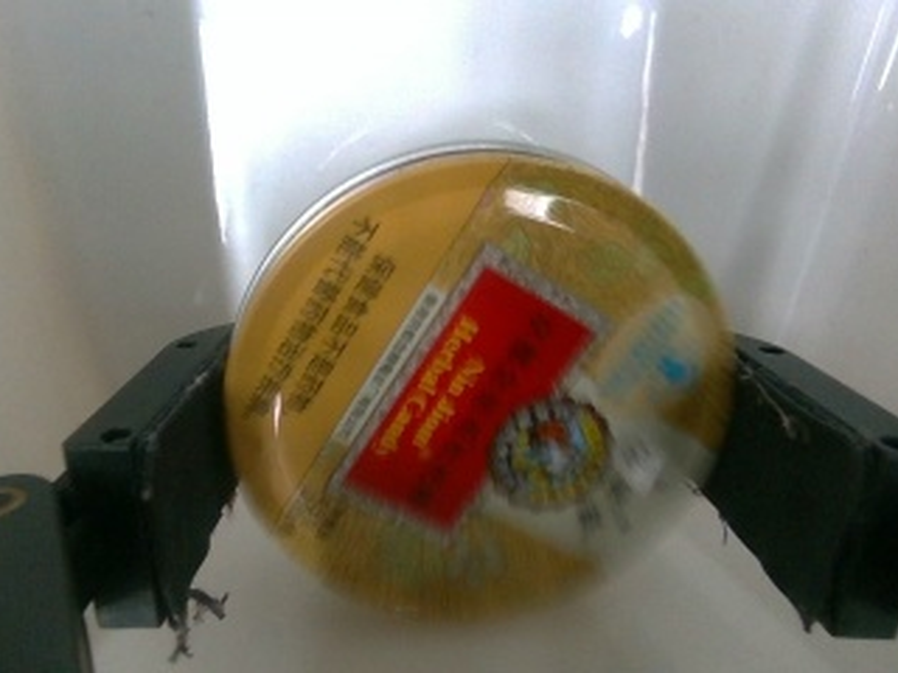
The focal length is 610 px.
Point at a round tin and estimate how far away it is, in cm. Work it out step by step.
Pixel: (478, 374)
Endpoints: (247, 493), (699, 267)
Span in the image = sqrt((699 - 247)^2 + (493 - 267)^2) = 505 px
True span: about 5.7 cm
Distance = focal length * true span / span in the image = 610 * 5.7 / 505 = 6.9 cm
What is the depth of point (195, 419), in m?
0.073
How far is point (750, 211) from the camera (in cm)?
11.9
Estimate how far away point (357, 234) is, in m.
0.063
